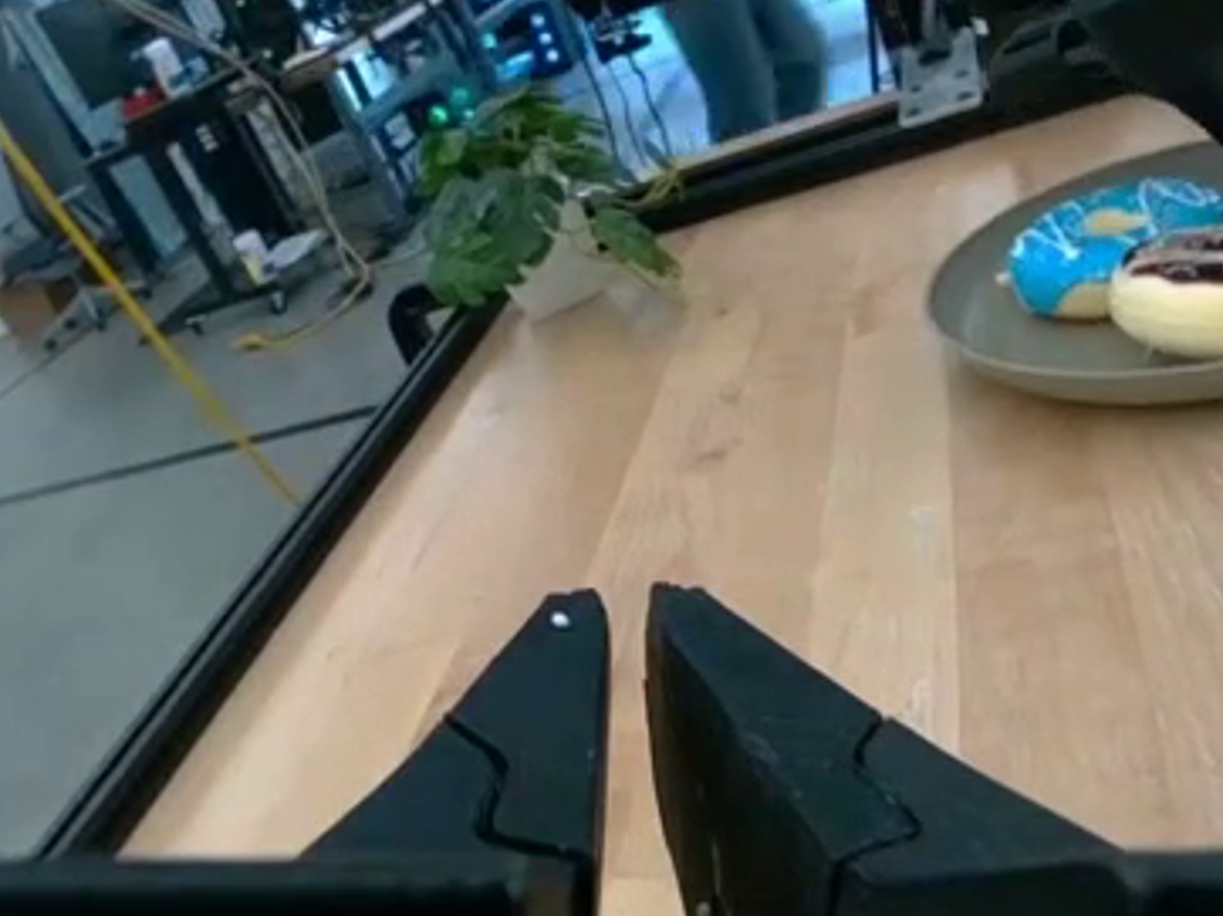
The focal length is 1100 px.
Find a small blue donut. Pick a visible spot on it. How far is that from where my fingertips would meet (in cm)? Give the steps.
Where the fingertips would meet: pixel (614, 614), depth ≈ 11.0 cm
Small blue donut: pixel (1069, 248), depth ≈ 42.5 cm
Ahead = object depth − fingertip depth = 42.5 − 11.0 = 31.5 cm
Right of the fingertips ≈ 20.7 cm
Down from the fingertips ≈ -8.7 cm
Distance = √(ahead² + right² + down²) = √(31.5² + 20.7² + (-8.7)²) = 38.7 cm
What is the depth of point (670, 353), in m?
0.595
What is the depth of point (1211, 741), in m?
0.263
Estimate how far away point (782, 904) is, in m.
0.068
